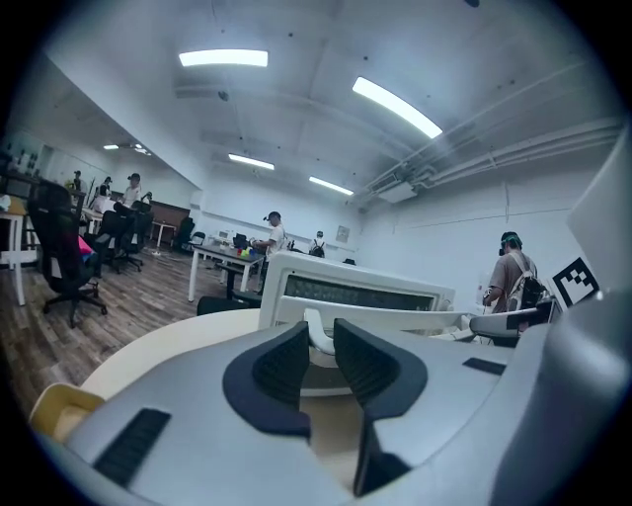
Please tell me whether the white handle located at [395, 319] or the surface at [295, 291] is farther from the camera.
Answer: the surface at [295, 291]
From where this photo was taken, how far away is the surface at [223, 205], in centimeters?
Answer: 405.7 centimeters
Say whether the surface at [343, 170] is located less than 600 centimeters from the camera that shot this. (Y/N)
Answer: Y
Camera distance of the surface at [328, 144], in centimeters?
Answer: 289.6 centimeters
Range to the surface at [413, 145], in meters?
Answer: 2.160 meters
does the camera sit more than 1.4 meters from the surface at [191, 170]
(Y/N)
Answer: Y
